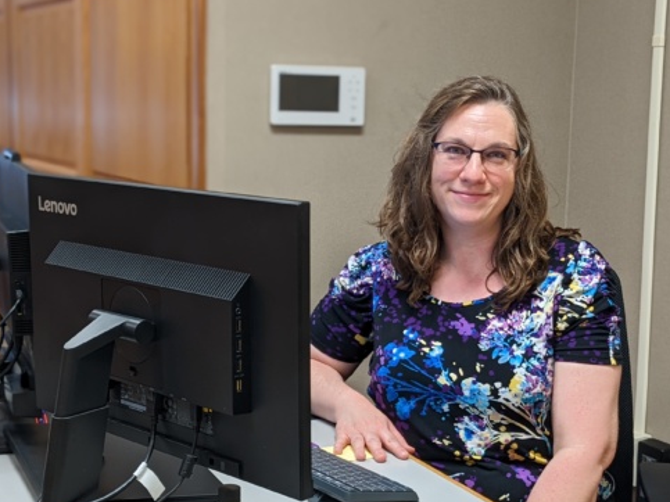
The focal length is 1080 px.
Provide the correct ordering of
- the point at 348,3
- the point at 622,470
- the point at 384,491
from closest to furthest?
1. the point at 384,491
2. the point at 622,470
3. the point at 348,3

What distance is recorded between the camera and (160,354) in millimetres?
1347

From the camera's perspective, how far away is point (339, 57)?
259cm

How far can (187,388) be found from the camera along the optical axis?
4.35 ft

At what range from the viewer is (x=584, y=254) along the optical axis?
6.51 ft

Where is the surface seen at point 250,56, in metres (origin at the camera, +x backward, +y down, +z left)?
(-2.51, -0.45, 0.20)

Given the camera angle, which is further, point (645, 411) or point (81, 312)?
point (645, 411)

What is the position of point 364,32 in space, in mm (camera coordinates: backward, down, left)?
(-2603, -526, -70)

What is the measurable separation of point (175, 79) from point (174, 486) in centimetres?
144

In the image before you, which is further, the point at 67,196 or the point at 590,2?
the point at 590,2

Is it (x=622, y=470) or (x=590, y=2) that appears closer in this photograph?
(x=622, y=470)

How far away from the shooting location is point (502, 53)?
109 inches

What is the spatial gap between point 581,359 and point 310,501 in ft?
1.97

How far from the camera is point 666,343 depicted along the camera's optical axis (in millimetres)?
2543

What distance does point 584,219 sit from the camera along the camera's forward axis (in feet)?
9.22

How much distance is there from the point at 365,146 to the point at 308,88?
0.22 meters

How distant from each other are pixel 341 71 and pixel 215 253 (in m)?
1.36

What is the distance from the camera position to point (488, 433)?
197 cm

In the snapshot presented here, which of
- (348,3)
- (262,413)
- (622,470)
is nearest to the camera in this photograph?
(262,413)

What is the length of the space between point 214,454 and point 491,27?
67.1 inches

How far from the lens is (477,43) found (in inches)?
108

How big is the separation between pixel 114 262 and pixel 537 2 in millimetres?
1722

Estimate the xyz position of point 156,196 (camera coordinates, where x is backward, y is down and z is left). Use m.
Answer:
(-1.37, -0.07, 0.23)
